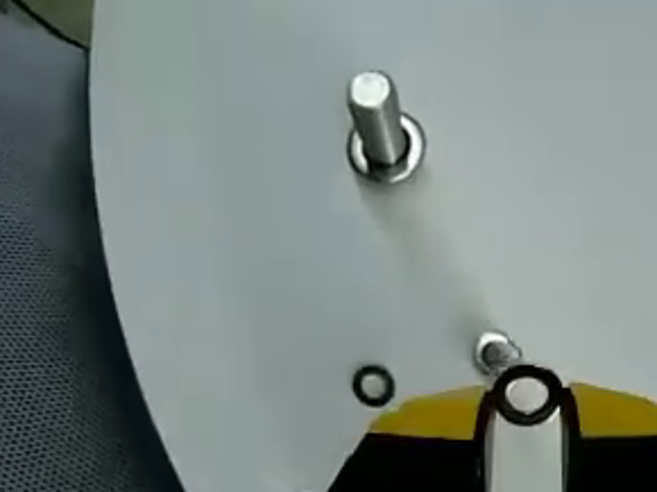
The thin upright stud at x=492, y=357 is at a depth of 20.0 cm.
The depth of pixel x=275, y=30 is 26.7 cm.
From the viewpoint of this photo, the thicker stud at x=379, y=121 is 17.8 cm away.
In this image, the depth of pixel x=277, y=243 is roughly 23.6 cm.
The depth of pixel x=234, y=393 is 22.5 cm.
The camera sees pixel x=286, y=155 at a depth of 24.5 cm.
